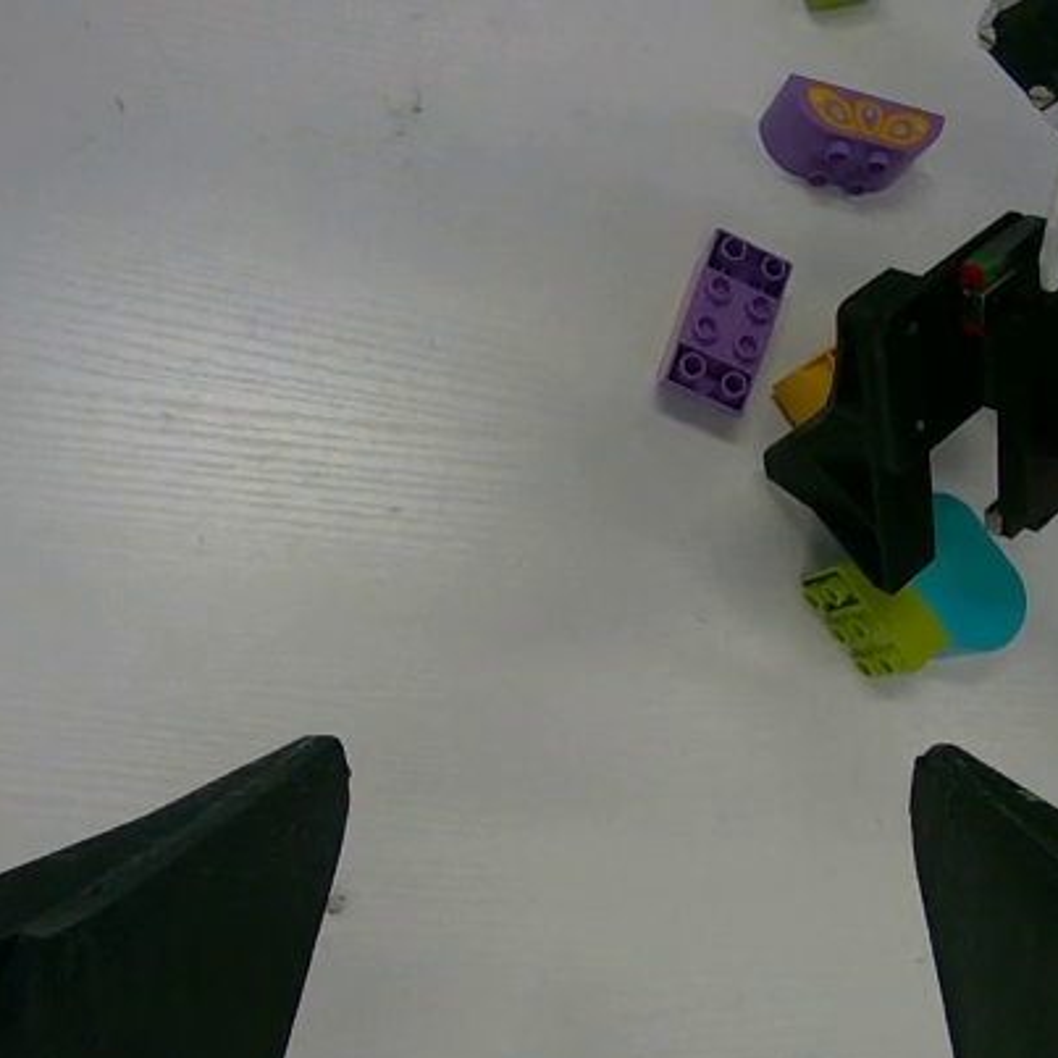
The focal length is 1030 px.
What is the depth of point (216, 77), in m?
0.34
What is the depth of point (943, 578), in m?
0.36
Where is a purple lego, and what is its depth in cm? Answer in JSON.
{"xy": [830, 132], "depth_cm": 36.8}
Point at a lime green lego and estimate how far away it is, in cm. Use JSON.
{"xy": [888, 631], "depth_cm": 35.4}
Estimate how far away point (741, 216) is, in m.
0.39
